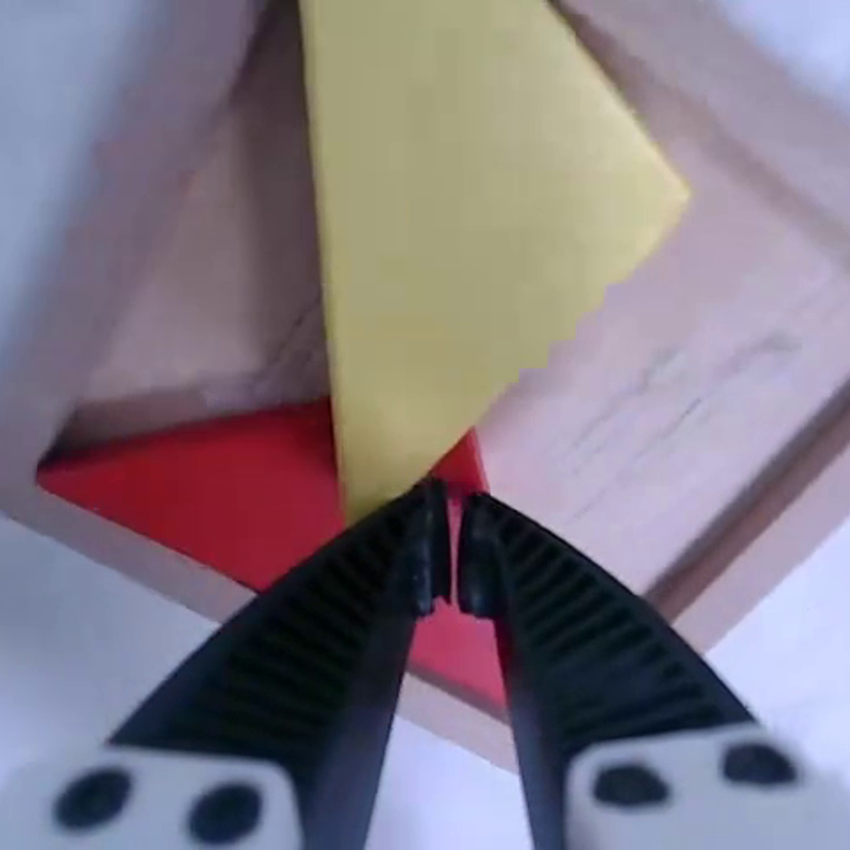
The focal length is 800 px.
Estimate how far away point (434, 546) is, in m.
0.120
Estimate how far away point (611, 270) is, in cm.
11.6
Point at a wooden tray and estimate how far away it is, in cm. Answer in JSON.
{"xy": [819, 317], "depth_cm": 12.5}
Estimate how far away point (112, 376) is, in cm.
13.1
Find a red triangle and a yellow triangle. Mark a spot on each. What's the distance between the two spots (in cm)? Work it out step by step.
Red triangle: pixel (236, 491), depth ≈ 13.7 cm
Yellow triangle: pixel (496, 186), depth ≈ 11.0 cm
Offset across the image ≈ 6.3 cm
Depth offset = 13.7 - 11.0 = 2.7 cm
Distance = sqrt(offset across the image^2 + depth offset^2) = sqrt(6.3^2 + 2.7^2) = 6.9 cm
